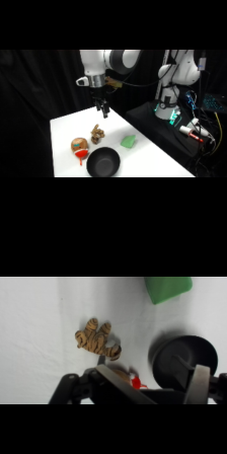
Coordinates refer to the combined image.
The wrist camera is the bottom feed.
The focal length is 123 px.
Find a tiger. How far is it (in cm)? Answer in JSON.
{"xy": [97, 340], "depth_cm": 32.0}
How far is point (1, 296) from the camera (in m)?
0.357
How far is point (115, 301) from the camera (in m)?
0.357
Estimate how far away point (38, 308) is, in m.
0.365
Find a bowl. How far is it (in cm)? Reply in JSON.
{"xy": [170, 351], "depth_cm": 38.3}
